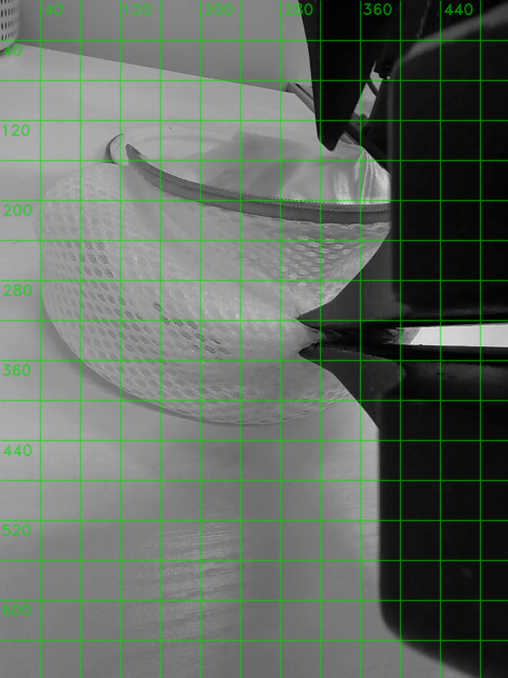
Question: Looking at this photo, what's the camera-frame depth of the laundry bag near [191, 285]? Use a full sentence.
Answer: The laundry bag near [191, 285] sits 138 mm from the camera.

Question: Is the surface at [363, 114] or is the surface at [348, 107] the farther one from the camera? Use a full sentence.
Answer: Of the surface at [363, 114] and the surface at [348, 107], the camera is farther from the surface at [363, 114].

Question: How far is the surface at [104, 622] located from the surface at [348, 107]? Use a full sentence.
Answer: Measured in 3D, the distance from the surface at [104, 622] to the surface at [348, 107] is 223 mm.

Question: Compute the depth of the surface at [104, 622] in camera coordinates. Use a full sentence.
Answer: From where the picture was taken, the surface at [104, 622] is about 106 mm away.

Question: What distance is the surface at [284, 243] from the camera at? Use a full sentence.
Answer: The depth of the surface at [284, 243] is 136 mm.

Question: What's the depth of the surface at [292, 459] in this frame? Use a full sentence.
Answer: In camera coordinates, the surface at [292, 459] has a depth of 153 mm.

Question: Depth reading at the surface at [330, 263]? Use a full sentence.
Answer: From the viewpoint of this photo, the surface at [330, 263] is 138 mm away.

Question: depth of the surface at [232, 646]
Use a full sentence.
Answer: Measured from the camera, the surface at [232, 646] is 107 mm away.

